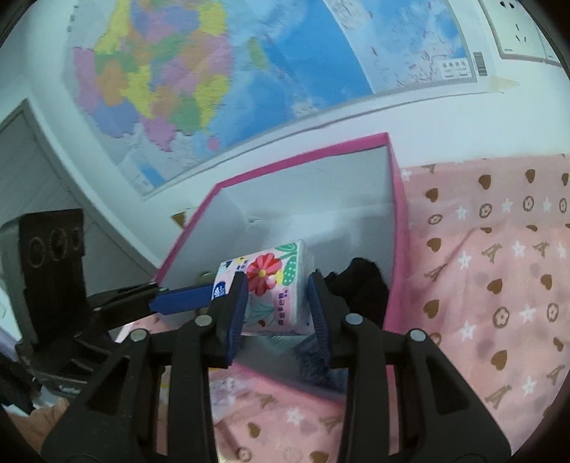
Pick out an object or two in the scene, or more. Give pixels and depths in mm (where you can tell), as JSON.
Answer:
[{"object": "box", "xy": [398, 221], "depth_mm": 130}, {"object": "pink cloth", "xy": [491, 270]}, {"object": "tissue pack", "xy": [276, 295], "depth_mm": 109}]

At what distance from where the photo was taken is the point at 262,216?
1.291 ft

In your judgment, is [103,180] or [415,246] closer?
[415,246]

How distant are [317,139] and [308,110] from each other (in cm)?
4.5

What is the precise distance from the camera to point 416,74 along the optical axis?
0.153m

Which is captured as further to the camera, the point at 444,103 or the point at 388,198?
the point at 388,198

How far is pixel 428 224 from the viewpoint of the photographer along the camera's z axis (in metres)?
0.215

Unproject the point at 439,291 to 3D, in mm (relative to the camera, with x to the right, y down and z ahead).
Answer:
(157, 64, 164)

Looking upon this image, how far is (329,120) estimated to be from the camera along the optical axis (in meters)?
0.244

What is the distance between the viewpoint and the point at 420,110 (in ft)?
0.593

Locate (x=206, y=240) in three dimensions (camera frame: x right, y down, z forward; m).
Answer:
(-0.115, 0.024, 0.340)

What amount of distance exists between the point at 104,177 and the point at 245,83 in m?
0.864

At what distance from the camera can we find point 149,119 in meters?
0.358

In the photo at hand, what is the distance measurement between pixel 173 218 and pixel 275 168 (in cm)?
46.7

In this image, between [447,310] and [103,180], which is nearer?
[447,310]

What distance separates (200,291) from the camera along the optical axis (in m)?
0.161

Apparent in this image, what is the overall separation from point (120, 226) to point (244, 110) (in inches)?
51.79

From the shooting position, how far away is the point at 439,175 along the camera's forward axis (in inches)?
8.00
